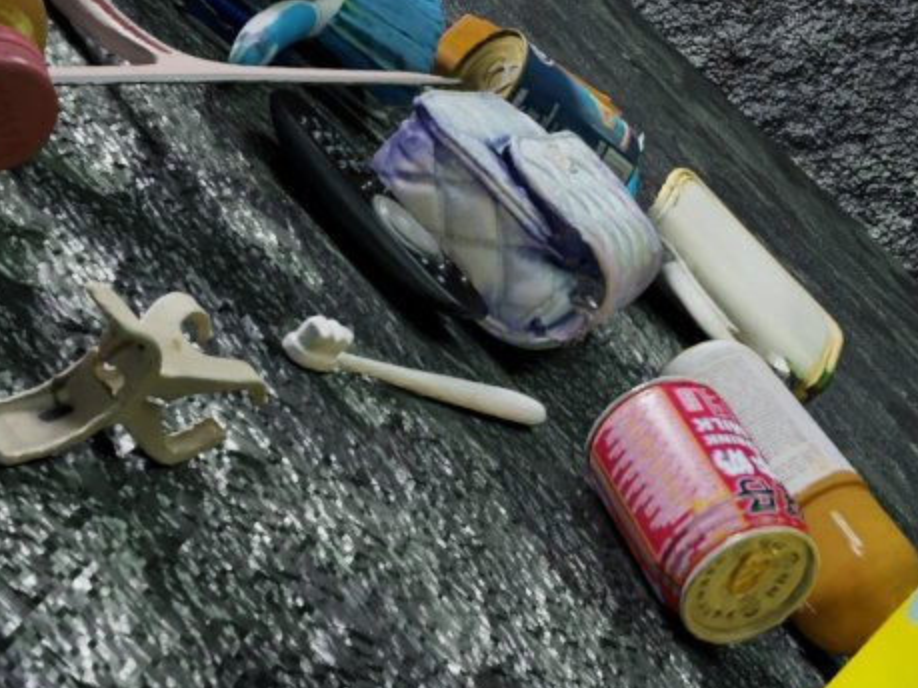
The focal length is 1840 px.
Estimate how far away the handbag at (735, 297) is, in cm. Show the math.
Opposite edges: (651, 203), (824, 386)
True size across the line of sight ≈ 16.2 cm
Size in the image = sqrt((824 - 651)^2 + (386 - 203)^2) = 252 px
Depth = focal length * true size / size in the image = 1840 * 16.2 / 252 = 118.3 cm
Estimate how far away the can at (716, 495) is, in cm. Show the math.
Opposite edges: (624, 394), (779, 626)
True size across the line of sight ≈ 11.3 cm
Size in the image = sqrt((779 - 624)^2 + (626 - 394)^2) = 279 px
Depth = focal length * true size / size in the image = 1840 * 11.3 / 279 = 74.5 cm
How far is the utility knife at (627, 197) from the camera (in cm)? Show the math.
Opposite edges: (620, 154), (624, 254)
True size across the line of sight ≈ 6.6 cm
Size in the image = sqrt((624 - 620)^2 + (254 - 154)^2) = 100 px
Depth = focal length * true size / size in the image = 1840 * 6.6 / 100 = 121.4 cm
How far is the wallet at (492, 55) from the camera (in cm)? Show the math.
Opposite edges: (439, 40), (619, 109)
True size across the line of sight ≈ 13.0 cm
Size in the image = sqrt((619 - 439)^2 + (109 - 40)^2) = 193 px
Depth = focal length * true size / size in the image = 1840 * 13.0 / 193 = 123.9 cm
